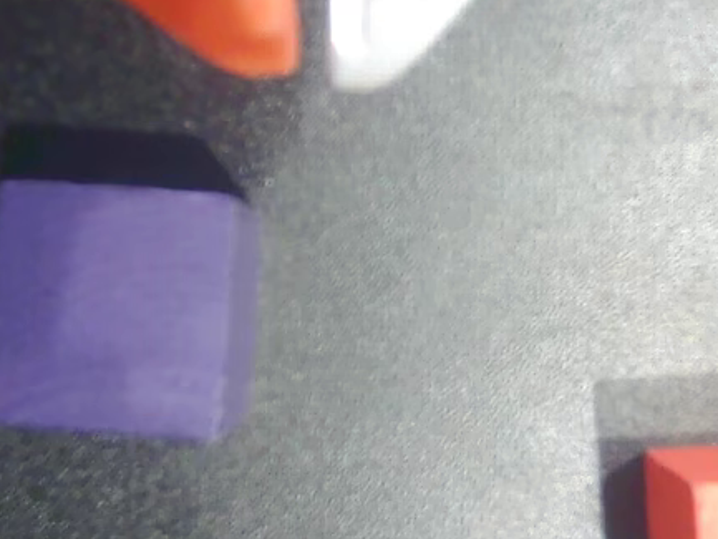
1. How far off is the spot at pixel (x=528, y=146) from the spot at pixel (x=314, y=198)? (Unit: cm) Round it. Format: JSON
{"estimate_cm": 2}
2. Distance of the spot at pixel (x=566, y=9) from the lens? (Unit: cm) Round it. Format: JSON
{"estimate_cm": 12}
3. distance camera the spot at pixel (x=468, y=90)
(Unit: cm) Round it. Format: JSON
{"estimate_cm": 12}
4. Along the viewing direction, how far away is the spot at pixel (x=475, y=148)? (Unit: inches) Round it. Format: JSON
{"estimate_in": 5}
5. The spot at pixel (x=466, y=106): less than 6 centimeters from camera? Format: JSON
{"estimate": false}
